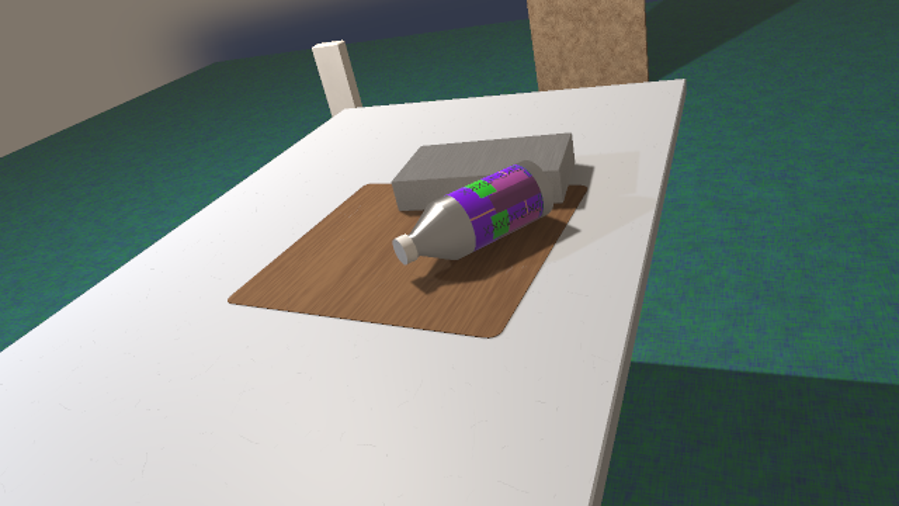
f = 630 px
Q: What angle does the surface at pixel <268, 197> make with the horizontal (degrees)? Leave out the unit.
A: 0
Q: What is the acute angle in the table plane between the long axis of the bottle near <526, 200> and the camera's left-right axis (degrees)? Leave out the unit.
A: 32
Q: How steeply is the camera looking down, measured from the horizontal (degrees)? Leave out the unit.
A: 29
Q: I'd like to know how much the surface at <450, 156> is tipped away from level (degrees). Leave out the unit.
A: 0
